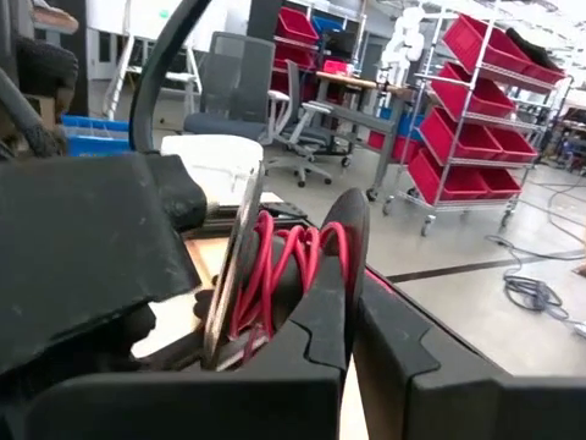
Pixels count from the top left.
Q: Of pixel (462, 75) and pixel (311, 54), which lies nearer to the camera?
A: Between pixel (311, 54) and pixel (462, 75), the nearer to the camera turns out to be pixel (462, 75).
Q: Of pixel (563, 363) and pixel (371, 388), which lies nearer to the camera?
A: Between pixel (371, 388) and pixel (563, 363), the nearer to the camera turns out to be pixel (371, 388).
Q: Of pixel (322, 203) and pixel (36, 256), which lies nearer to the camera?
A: Between pixel (36, 256) and pixel (322, 203), the nearer to the camera turns out to be pixel (36, 256).
